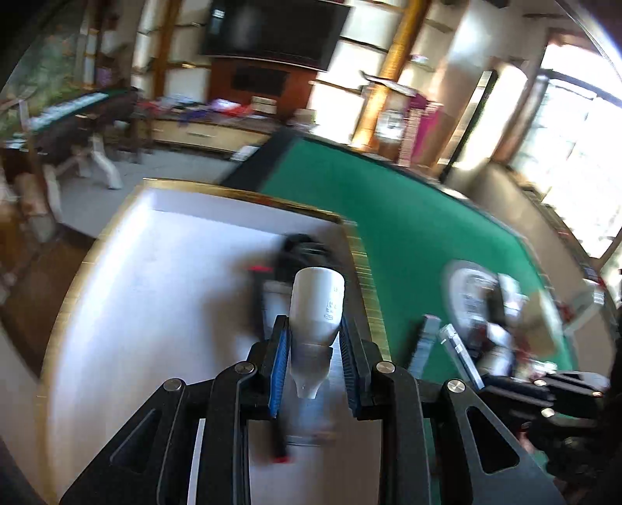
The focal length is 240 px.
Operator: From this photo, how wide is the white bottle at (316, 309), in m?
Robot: 0.021
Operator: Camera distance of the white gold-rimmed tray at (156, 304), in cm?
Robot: 17.3
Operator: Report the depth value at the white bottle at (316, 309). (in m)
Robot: 0.106
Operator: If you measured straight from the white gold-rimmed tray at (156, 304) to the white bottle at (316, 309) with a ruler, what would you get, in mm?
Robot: 153
